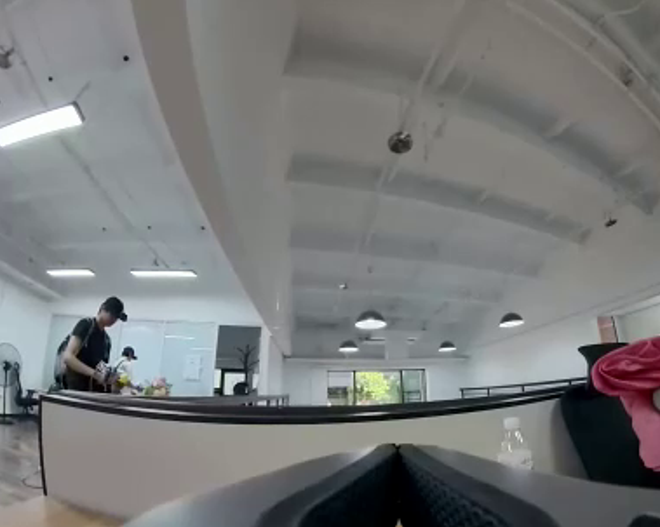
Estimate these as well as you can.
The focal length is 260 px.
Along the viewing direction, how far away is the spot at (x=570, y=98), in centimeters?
In this image, the depth of the spot at (x=570, y=98) is roughly 181.6 cm.
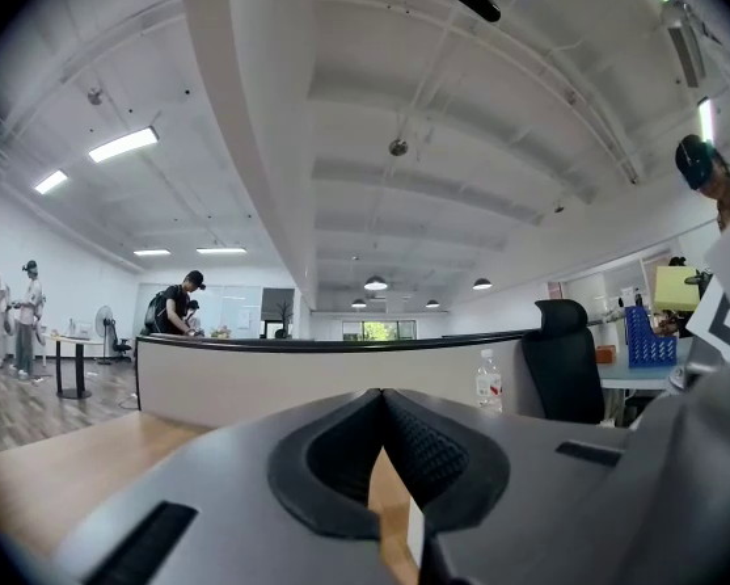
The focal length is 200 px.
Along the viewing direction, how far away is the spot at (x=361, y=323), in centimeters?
In this image, the depth of the spot at (x=361, y=323) is roughly 600.2 cm.
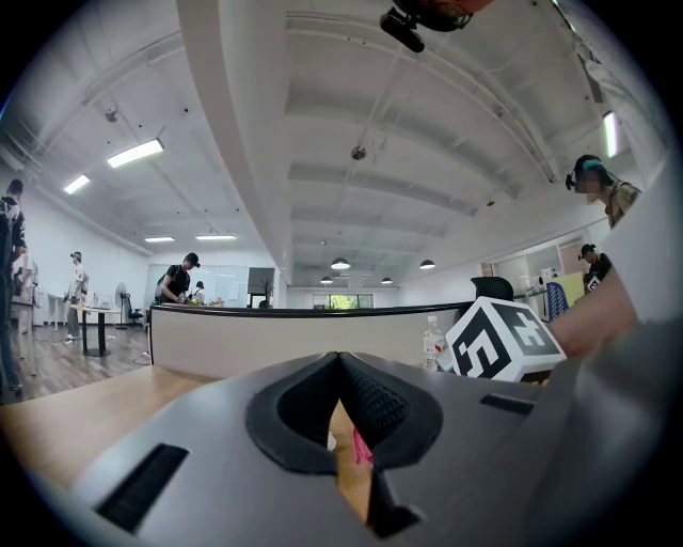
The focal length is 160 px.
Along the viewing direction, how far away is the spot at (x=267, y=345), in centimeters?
In this image, the depth of the spot at (x=267, y=345) is roughly 53.7 cm.
